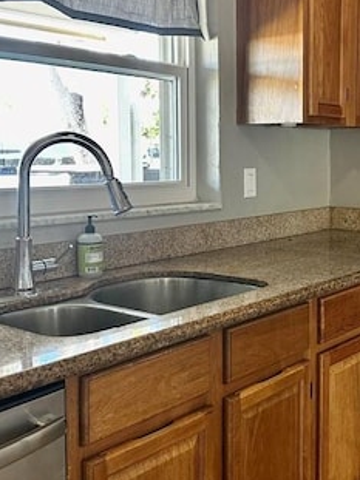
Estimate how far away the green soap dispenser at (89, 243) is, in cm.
191.1
